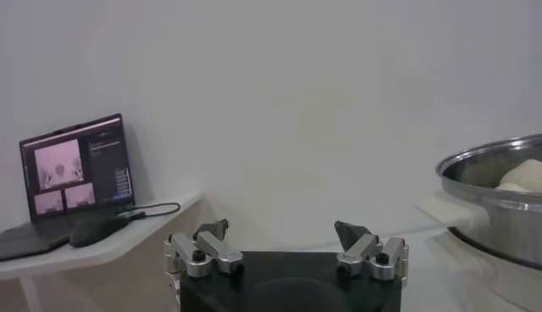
**Question:** Which one is farther, camera-wise: the spot at pixel (x=361, y=188) or the spot at pixel (x=136, y=254)? Answer in a sentence.
**Answer:** I think the spot at pixel (x=136, y=254).

**Question:** Which one is closer to the lens, the spot at pixel (x=479, y=184) or the laptop at (x=76, y=173), in this image? Answer in a sentence.
**Answer:** The spot at pixel (x=479, y=184) is closest.

**Question:** Any idea how far the laptop at (x=76, y=173) is from the spot at pixel (x=136, y=254)? A rough figure will do. Answer in a sentence.
**Answer:** I'd say 293 millimeters.

**Question:** what depth is the spot at pixel (x=28, y=242) at
A rough figure will do. Tell me briefly.
**Answer:** Roughly 589 millimeters from the viewpoint.

